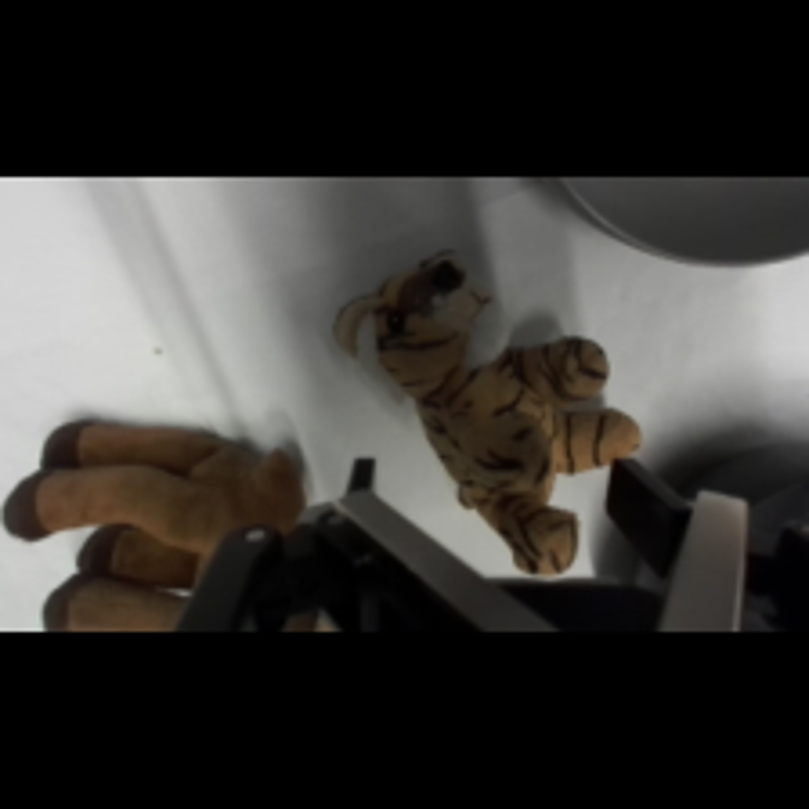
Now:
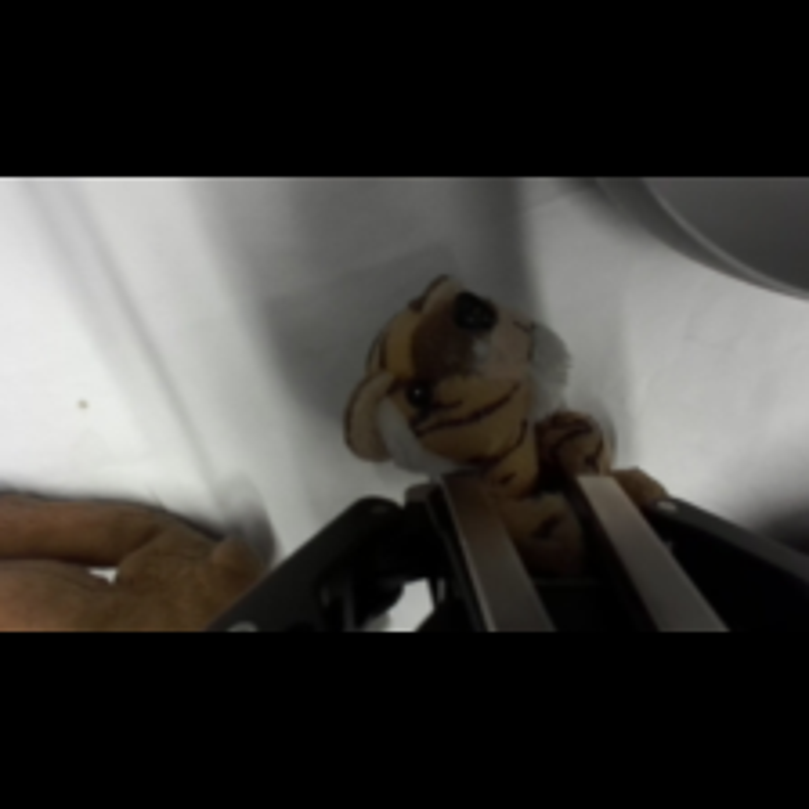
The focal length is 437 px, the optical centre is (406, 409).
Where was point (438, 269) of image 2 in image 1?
[430, 246]
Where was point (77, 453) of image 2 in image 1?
[152, 390]
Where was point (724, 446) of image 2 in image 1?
[652, 385]
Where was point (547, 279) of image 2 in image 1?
[513, 254]
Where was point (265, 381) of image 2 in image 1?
[298, 333]
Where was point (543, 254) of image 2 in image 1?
[510, 235]
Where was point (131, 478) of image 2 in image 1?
[193, 411]
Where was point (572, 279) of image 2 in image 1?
[532, 254]
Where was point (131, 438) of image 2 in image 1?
[194, 379]
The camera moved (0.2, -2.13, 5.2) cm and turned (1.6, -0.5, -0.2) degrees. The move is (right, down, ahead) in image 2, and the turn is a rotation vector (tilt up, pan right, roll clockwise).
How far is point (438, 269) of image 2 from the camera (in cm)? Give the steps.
In image 1: (430, 246)
Lens distortion: small
Corrected for the turn = (430, 246) rotated by (-1.6, 0.5, 0.2) degrees = (434, 260)
Shift in y = 260 - 269 = -9 px, too small to triangulate
Depth by eye ≈ 15.7 cm
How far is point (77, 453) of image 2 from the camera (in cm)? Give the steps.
In image 1: (152, 390)
Lens distortion: small
Corrected for the turn = (152, 390) rotated by (-1.6, 0.5, 0.2) degrees = (157, 401)
Shift in x = 157 - 77 = 80 px
Pixels from centre = 157 - 406 = -249 px
Depth = (focal length · move right - pixels from centre · move ahead) / shift = (437 · 0.2 - (-249) · 5.2) / 80 = (87.4 - (-1294.8)) / 80 = 1382.2 / 80 = 17.3 cm
